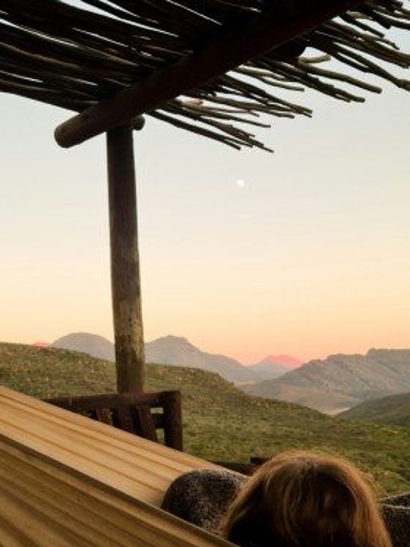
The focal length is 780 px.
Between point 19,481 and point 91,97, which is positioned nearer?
point 19,481

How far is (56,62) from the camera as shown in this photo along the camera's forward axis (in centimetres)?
239

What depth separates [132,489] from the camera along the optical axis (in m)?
1.28

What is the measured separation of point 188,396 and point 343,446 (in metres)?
6.98

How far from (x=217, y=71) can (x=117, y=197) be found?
2.50ft

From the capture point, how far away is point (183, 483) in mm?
1251

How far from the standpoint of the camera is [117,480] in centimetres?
129

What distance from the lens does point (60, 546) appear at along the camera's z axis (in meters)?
1.23

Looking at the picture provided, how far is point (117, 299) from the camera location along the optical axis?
9.48ft

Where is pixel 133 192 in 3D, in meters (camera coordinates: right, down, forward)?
(-0.26, -0.30, 2.89)

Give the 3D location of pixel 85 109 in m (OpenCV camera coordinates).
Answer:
(-0.43, -0.59, 2.79)

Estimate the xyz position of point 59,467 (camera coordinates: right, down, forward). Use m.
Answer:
(-0.24, 0.31, 1.25)

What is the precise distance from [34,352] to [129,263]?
17.7m

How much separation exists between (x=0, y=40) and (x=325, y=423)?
15.2m

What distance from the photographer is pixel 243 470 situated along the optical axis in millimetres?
2364

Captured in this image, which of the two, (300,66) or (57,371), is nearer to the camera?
(300,66)

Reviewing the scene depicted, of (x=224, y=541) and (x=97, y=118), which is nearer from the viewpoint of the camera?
(x=224, y=541)

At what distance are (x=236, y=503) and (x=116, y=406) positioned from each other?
1.68 m

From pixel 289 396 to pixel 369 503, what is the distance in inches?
3073

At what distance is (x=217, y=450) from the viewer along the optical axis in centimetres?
1045

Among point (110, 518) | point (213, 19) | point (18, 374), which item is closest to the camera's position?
point (110, 518)

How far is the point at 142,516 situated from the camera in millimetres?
1074

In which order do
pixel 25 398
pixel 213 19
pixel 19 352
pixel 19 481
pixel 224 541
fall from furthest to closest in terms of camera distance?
pixel 19 352 → pixel 213 19 → pixel 25 398 → pixel 19 481 → pixel 224 541
